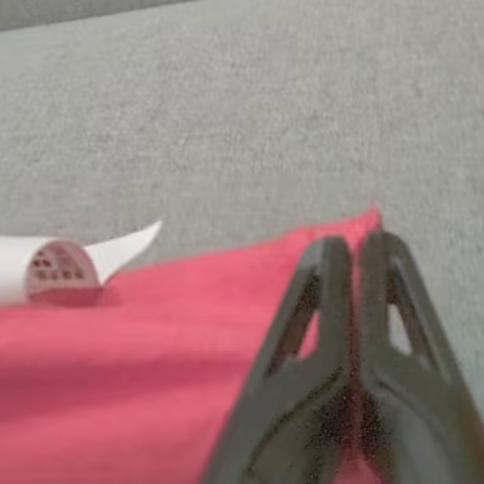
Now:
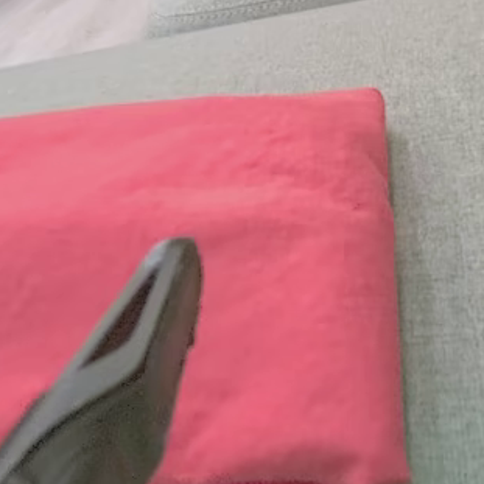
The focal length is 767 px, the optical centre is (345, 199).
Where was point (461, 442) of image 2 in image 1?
out of view
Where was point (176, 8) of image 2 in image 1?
out of view
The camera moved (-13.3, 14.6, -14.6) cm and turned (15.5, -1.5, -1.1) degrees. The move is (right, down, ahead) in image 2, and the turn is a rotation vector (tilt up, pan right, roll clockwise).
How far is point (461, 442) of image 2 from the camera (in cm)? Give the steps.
Match in image 1: out of view, so can't triangulate
Depth by eye ≈ 17.9 cm
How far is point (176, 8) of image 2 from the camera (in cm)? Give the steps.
Match in image 1: out of view, so can't triangulate
Depth by eye ≈ 64.7 cm
